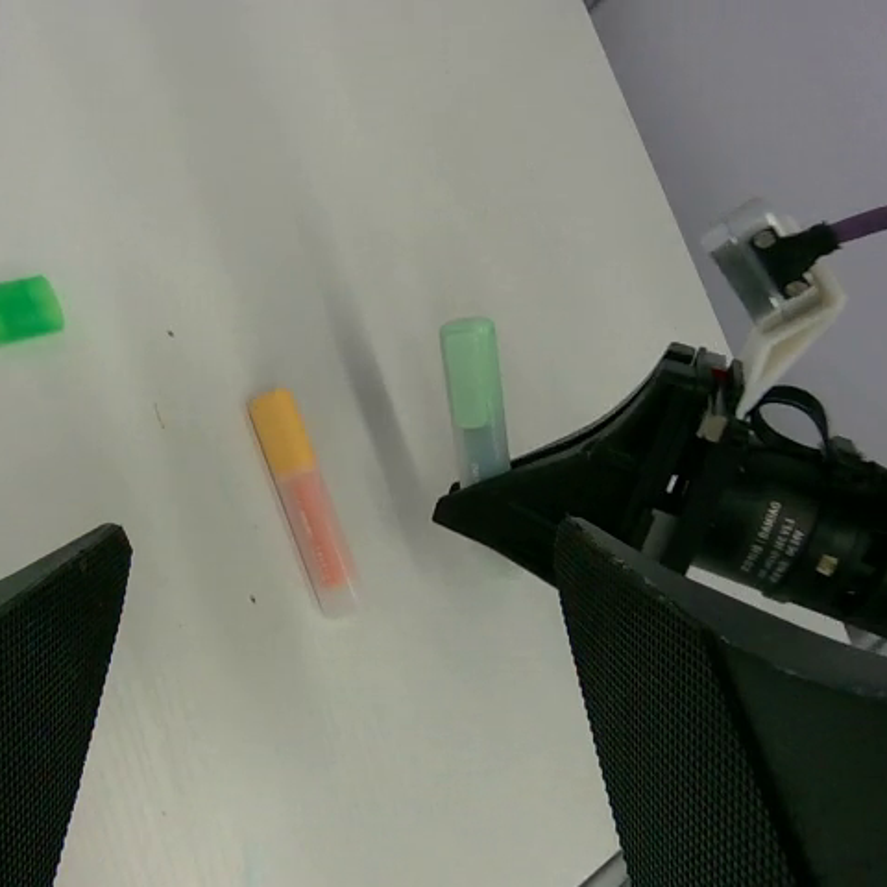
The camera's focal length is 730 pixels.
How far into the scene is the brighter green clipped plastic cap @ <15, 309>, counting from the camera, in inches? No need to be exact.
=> About 12 in.
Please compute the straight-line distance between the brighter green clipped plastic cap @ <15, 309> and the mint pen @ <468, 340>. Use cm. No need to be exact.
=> Straight line: 20 cm.
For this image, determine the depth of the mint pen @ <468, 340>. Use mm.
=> Depth: 331 mm.
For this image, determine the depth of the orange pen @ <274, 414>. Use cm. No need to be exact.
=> It's about 36 cm away.
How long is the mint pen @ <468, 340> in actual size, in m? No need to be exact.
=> Probably 0.07 m.
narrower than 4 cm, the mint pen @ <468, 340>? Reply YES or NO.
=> YES
